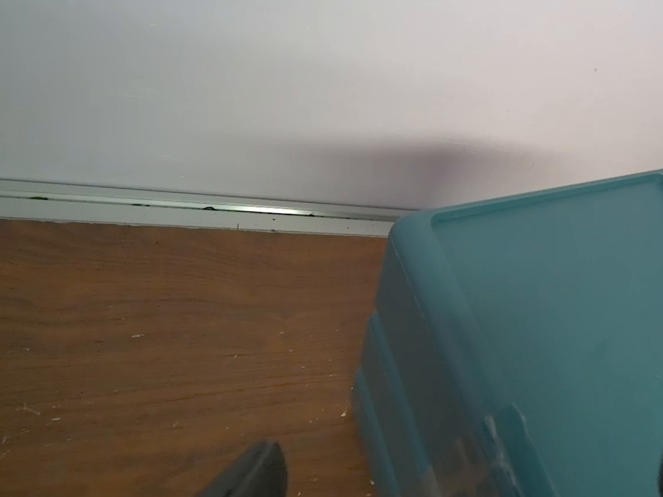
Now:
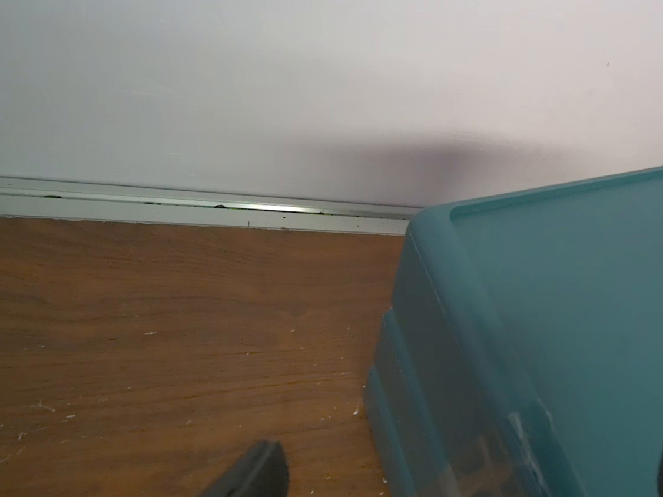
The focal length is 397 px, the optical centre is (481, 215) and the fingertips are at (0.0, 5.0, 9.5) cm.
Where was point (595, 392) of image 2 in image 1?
[570, 395]
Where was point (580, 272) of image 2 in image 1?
[559, 277]
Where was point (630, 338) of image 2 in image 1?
[607, 342]
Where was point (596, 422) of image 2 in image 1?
[570, 424]
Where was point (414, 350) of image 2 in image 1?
[396, 353]
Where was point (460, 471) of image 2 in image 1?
[441, 473]
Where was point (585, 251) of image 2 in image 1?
[564, 256]
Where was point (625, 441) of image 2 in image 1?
[599, 444]
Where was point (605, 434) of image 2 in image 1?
[579, 436]
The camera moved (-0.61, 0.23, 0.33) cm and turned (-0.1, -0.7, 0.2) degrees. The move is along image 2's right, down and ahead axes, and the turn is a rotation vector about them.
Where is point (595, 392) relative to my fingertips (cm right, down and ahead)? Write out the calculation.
Match in image 1: (570, 395)
Lens distortion: small
Without the rotation = (570, 395) rotated by (0.1, 0.7, -0.2) degrees = (576, 394)
Parallax in x = 576 - 595 = -19 px
Pixels from centre = 576 - 481 = 95 px
Depth = (focal length · move right - pixels from centre · move ahead) / parallax = (397 · (-0.61) - 95 · 0.33) / (-19) = (-242.17 - 31.35) / (-19) = -273.52 / (-19) = 14.4 cm
Right of the camera ≈ 4.1 cm
Down from the camera ≈ 6.0 cm
From the fingertips = (right, down, depth) - fingertips = (4.1, 6.0, 14.4) - (0.0, 5.0, 9.5) = (4.1, 1.0, 4.9) cm
If I closed now, would that point be between the fingertips? no
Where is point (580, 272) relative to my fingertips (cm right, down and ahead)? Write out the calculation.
Match in image 1: (559, 277)
Lens distortion: small
Without the rotation = (559, 277) rotated by (0.1, 0.7, -0.2) degrees = (564, 276)
Parallax in x = 564 - 580 = -16 px
Pixels from centre = 564 - 481 = 83 px
Depth = (focal length · move right - pixels from centre · move ahead) / parallax = (397 · (-0.61) - 83 · 0.33) / (-16) = (-242.17 - 27.39) / (-16) = -269.56 / (-16) = 16.8 cm
Right of the camera = (x - centre x) · depth / focal length = (580 - 481) · 16.8 / 397 = 4.2 cm
Down from the camera = (y - centre y) · depth / focal length = (272 - 215) · 16.8 / 397 = 2.4 cm
From the fingertips = (right, down, depth) - fingertips = (4.2, 2.4, 16.8) - (0.0, 5.0, 9.5) = (4.2, -2.6, 7.3) cm
If I closed now, would that point be between the fingertips? no
